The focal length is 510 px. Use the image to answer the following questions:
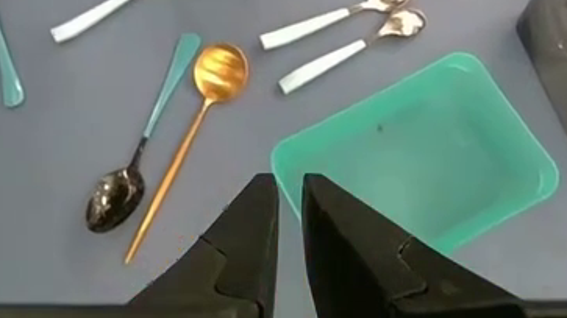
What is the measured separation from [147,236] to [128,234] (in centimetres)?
1.6

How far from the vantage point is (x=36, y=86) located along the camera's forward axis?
460mm

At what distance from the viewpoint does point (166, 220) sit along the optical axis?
436 millimetres

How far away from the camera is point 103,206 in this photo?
40.9 centimetres

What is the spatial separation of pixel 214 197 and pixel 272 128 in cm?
7.9

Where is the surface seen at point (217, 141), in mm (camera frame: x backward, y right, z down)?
(-452, -59, -17)

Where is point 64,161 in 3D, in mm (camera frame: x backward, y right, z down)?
(-445, -196, 2)

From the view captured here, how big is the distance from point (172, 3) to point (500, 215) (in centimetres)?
34.9

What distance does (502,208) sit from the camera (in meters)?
0.436

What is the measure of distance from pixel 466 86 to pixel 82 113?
337mm

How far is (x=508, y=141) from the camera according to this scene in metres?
0.417

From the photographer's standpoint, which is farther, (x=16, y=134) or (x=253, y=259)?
(x=16, y=134)

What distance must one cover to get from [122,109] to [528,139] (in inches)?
13.31

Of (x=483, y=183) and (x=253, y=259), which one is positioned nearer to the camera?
(x=253, y=259)

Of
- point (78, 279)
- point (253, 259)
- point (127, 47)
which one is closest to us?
point (253, 259)

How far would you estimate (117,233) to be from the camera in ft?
1.416

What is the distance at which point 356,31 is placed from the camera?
479 millimetres

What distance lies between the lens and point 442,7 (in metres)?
0.488

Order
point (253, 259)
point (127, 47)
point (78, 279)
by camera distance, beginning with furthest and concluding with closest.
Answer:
point (127, 47), point (78, 279), point (253, 259)

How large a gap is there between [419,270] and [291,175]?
0.377 meters

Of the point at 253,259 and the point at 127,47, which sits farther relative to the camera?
the point at 127,47

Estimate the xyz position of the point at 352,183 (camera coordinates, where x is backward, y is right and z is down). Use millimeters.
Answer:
(-447, 58, 20)

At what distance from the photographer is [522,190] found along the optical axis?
0.420 metres
